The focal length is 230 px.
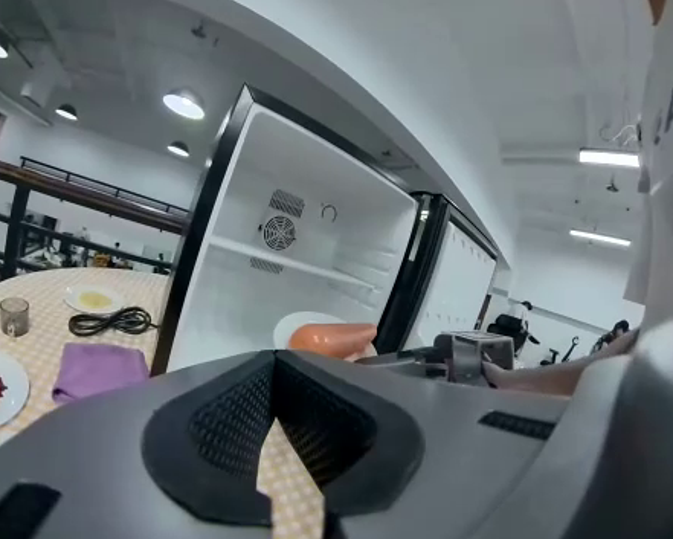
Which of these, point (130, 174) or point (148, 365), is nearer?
point (148, 365)

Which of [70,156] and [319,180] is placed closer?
[319,180]

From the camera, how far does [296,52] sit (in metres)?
0.963

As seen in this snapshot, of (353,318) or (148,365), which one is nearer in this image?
(148,365)

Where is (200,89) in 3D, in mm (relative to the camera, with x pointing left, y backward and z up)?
(1824, -2304, 2594)

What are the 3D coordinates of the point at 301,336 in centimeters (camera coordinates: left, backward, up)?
(3.3, -22.6, -6.7)

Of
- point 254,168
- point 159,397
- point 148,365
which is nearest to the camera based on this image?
point 159,397

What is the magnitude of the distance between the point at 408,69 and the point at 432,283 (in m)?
1.848

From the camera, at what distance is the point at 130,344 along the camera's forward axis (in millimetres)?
320

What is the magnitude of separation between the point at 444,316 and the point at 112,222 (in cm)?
486.5

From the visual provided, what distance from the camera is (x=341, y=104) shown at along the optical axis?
8.409 ft

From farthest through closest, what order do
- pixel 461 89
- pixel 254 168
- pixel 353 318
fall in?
pixel 461 89, pixel 353 318, pixel 254 168

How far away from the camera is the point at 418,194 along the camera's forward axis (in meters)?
0.446

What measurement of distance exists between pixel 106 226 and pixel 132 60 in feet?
9.500

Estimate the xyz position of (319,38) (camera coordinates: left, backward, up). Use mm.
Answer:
(14, -940, 1288)

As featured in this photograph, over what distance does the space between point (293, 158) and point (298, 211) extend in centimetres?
17.8

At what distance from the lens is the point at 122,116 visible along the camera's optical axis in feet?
8.235

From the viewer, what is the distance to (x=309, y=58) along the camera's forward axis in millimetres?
1010

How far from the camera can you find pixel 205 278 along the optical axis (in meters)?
0.427

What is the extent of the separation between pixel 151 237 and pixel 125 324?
13.924 feet

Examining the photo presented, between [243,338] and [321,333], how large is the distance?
32.8 cm

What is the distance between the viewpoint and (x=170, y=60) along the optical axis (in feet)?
5.472

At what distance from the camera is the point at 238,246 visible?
1.097 ft
